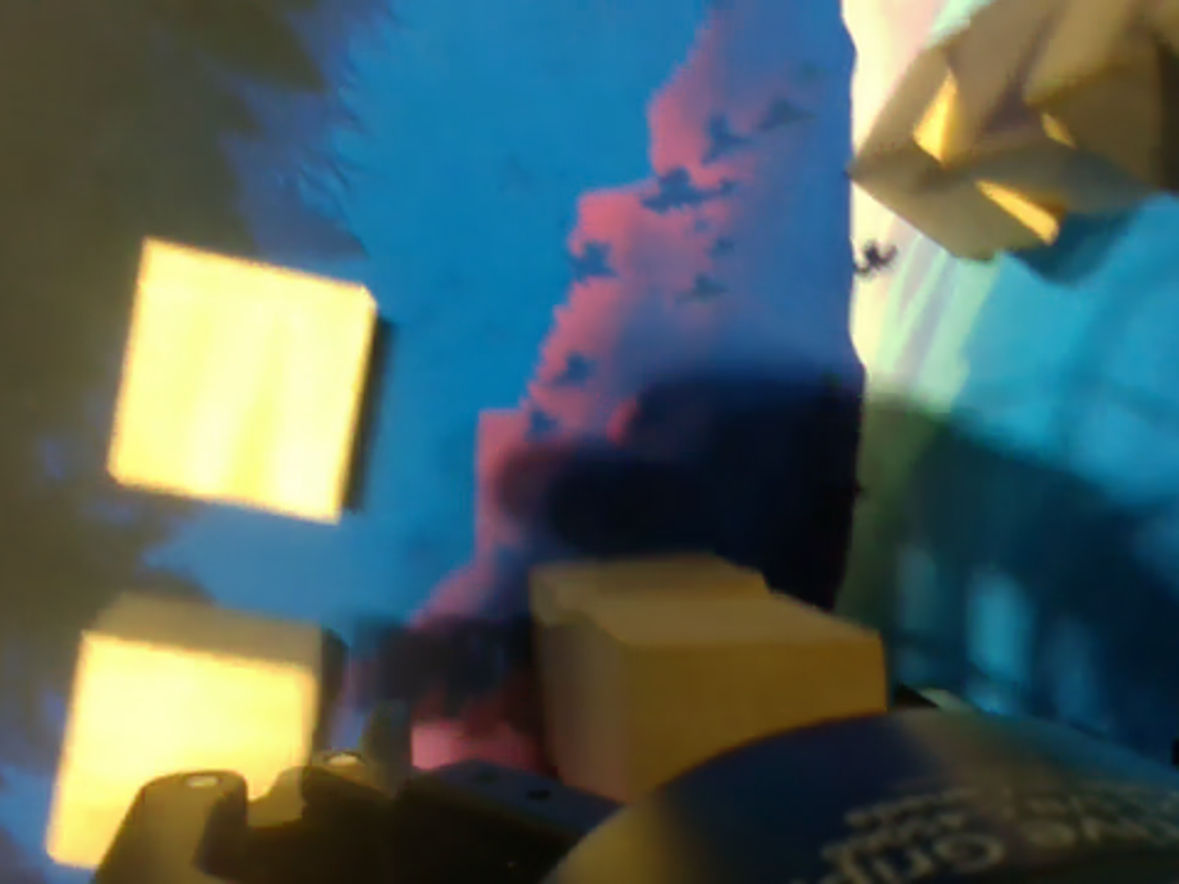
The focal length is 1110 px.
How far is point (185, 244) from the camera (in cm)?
34.2
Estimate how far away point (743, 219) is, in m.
0.36
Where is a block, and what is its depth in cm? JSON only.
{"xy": [251, 332], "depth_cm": 29.0}
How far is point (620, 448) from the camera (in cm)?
36.0
